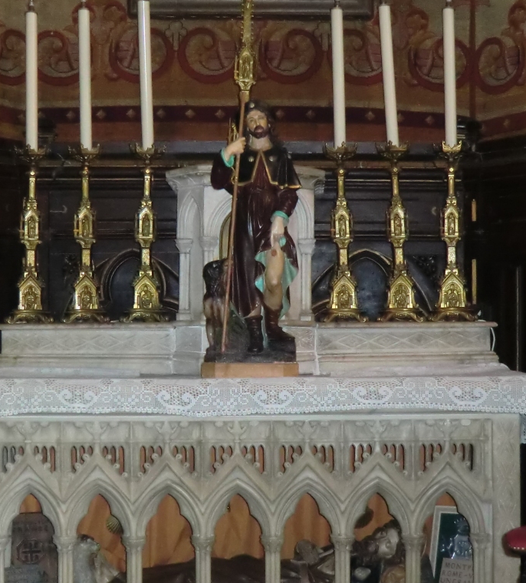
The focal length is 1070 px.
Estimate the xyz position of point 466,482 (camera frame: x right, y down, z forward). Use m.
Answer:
(0.83, 0.78, 4.38)

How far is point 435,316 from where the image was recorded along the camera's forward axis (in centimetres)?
493

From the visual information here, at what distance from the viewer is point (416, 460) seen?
4.39 metres

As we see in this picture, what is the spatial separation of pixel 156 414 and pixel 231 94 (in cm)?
223

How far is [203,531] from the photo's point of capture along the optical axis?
4.31m

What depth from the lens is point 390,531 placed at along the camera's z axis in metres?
4.88

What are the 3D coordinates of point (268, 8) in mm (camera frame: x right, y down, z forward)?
(31, -1536, 5826)

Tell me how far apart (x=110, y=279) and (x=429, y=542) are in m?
2.14

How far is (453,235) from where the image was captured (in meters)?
4.91

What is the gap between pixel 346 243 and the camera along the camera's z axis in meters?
4.97

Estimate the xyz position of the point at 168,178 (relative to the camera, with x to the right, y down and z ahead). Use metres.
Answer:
(-0.45, -0.54, 5.09)

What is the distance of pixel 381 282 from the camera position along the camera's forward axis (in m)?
5.82

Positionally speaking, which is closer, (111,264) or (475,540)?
(475,540)

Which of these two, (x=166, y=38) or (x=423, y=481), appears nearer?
(x=423, y=481)

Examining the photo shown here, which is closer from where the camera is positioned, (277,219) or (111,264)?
(277,219)

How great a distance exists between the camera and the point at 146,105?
15.8 ft

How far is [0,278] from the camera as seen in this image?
18.4ft

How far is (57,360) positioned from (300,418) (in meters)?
1.20

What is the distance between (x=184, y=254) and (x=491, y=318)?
5.81 ft

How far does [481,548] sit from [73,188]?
112 inches

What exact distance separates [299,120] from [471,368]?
181 cm
